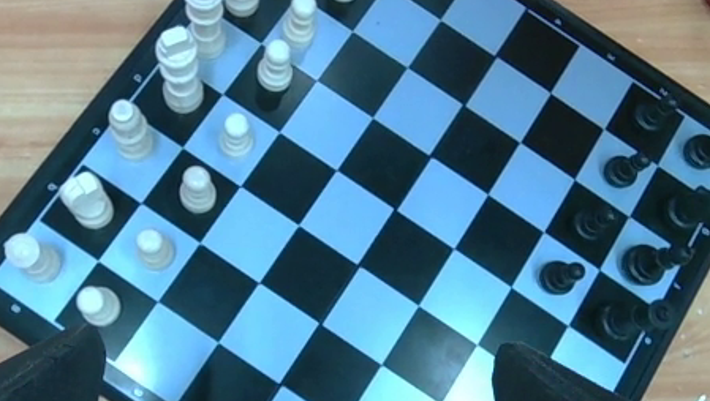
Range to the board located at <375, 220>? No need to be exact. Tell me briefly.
That's 31 centimeters.

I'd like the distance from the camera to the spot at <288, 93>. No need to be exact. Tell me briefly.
Looks like 32 centimeters.

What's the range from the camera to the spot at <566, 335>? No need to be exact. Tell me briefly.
That's 31 centimeters.

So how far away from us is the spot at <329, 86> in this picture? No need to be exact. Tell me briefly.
33 centimeters or so.

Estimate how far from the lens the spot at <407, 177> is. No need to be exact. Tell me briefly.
Depth: 32 centimeters.

